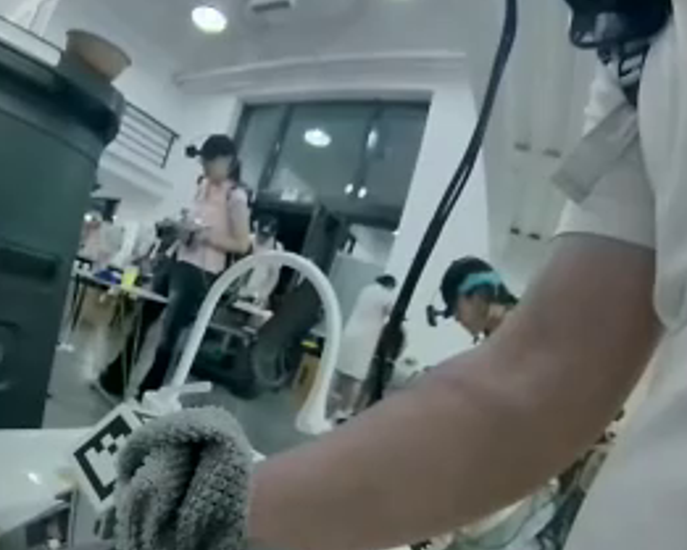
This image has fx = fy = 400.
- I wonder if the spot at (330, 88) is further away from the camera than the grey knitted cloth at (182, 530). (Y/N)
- Y.
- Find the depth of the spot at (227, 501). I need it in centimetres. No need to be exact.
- It's roughly 8 cm from the lens.
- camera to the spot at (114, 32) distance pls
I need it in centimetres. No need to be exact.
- 495 cm from the camera.
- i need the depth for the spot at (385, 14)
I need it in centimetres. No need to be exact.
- I'd say 478 cm.
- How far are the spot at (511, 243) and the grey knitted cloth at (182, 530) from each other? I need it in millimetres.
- roughly 4914 mm
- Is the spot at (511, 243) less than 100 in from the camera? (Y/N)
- N.
